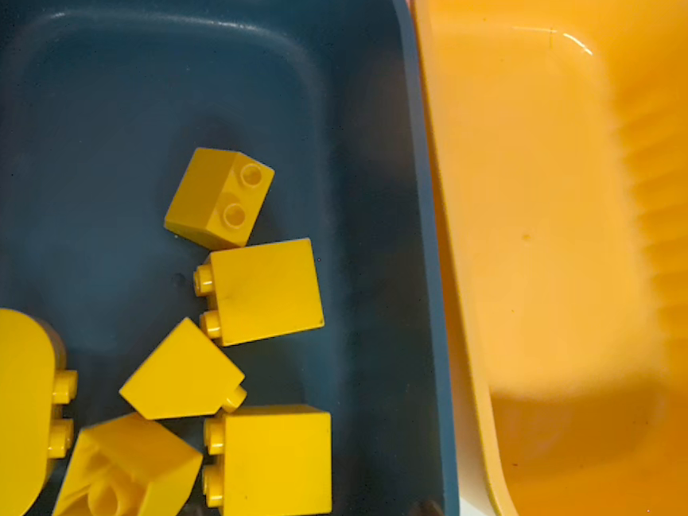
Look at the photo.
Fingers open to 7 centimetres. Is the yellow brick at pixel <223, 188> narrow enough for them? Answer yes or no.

yes

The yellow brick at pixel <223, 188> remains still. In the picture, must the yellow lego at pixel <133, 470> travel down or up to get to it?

up

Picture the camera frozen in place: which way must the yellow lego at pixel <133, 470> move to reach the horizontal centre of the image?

right

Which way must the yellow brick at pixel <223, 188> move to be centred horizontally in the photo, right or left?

right

